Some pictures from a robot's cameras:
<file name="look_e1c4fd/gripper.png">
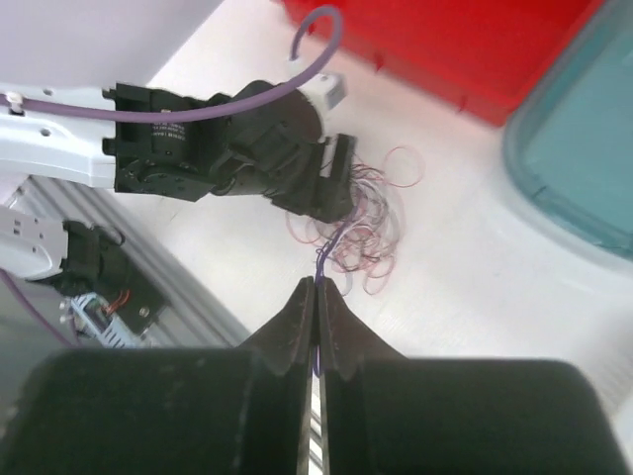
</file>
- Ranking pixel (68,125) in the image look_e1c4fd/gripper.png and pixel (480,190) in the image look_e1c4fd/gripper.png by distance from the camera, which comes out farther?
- Pixel (480,190) in the image look_e1c4fd/gripper.png
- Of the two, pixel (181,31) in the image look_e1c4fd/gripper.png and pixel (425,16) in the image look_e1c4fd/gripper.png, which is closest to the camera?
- Pixel (425,16) in the image look_e1c4fd/gripper.png
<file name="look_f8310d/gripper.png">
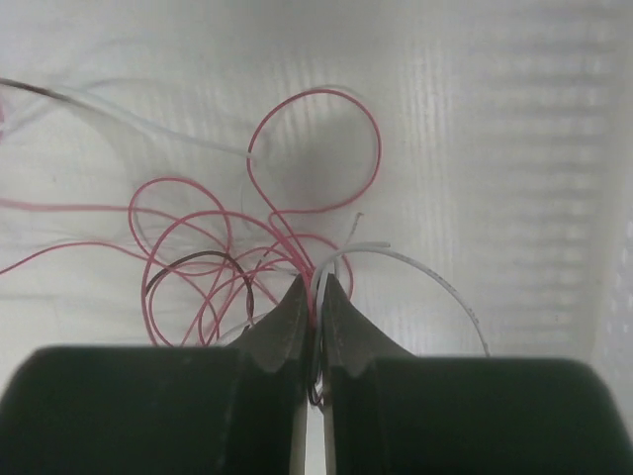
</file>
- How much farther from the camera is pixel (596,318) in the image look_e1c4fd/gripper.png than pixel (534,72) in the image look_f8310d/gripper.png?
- 29.6 centimetres
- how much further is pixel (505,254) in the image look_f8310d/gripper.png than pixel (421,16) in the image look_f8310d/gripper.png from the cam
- 2.8 centimetres
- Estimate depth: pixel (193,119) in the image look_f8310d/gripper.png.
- 16.1 centimetres
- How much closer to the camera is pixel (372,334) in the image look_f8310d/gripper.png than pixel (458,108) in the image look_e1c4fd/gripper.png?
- 45.9 centimetres
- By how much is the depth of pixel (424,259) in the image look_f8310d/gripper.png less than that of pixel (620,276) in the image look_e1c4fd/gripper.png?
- 27.2 centimetres
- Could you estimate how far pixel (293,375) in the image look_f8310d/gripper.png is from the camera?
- 6.1 centimetres
